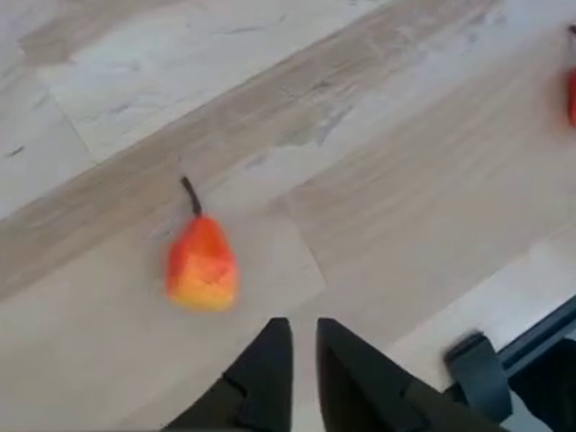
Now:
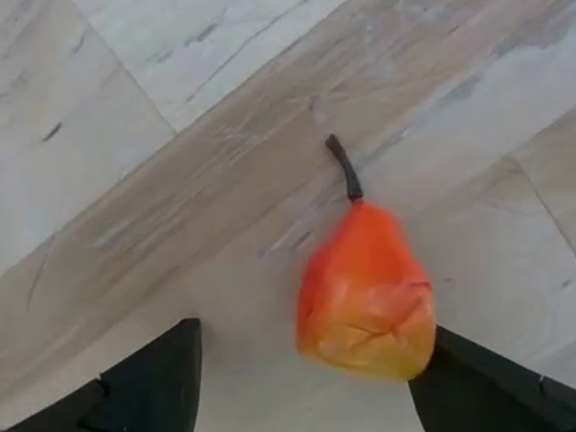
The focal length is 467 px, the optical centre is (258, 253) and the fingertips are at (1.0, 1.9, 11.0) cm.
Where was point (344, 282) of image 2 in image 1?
[189, 255]
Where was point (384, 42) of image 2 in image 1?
[219, 130]
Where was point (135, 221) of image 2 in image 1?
[63, 213]
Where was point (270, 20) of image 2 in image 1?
[159, 108]
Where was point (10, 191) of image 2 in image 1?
out of view
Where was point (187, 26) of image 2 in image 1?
[110, 103]
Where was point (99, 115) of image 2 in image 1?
[49, 146]
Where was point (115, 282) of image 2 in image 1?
[45, 250]
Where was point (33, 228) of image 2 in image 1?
out of view
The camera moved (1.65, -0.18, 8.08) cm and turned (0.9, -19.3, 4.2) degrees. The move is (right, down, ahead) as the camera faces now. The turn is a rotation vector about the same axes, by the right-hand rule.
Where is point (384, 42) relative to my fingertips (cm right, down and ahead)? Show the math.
Match in image 1: (219, 130)
Lens distortion: small
Corrected for the turn = (219, 130) rotated by (-0.9, 19.3, -4.2) degrees = (370, 132)
Shift in y = 132 − 42 = 90 px
Pixels from centre = 132 − 253 = -121 px
Depth = (focal length × move down − pixels from centre × move ahead) ÷ shift = (467 × (-0.18) − (-121) × 8.08) ÷ 90 = (-84.06 − (-977.68)) ÷ 90 = 893.62 ÷ 90 = 9.9 cm
Right of the camera = (x − centre x) × depth ÷ focal length = (384 − 258) × 9.9 ÷ 467 = 2.7 cm
Down from the camera = (y − centre y) × depth ÷ focal length = (42 − 253) × 9.9 ÷ 467 = -4.5 cm
From the fingertips = (right, down, depth) − fingertips = (2.7, -4.5, 9.9) − (1.0, 1.9, 11.0) = (1.7, -6.4, -1.1) cm
Between the fingers? no
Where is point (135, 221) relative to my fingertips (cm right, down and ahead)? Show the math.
Match in image 1: (63, 213)
Lens distortion: small
Corrected for the turn = (63, 213) rotated by (-0.9, 19.3, -4.2) degrees = (229, 231)
Shift in x = 229 − 135 = 94 px
Pixels from centre = 229 − 258 = -29 px
Depth = (focal length × move right − pixels from centre × move ahead) ÷ shift = (467 × 1.65 − (-29) × 8.08) ÷ 94 = (770.55 − (-234.32)) ÷ 94 = 1004.87 ÷ 94 = 10.7 cm
Right of the camera = (x − centre x) × depth ÷ focal length = (135 − 258) × 10.7 ÷ 467 = -2.8 cm
Down from the camera = (y − centre y) × depth ÷ focal length = (221 − 253) × 10.7 ÷ 467 = -0.7 cm
From the fingertips = (right, down, depth) − fingertips = (-2.8, -0.7, 10.7) − (1.0, 1.9, 11.0) = (-3.8, -2.6, -0.3) cm
Between the fingers? no
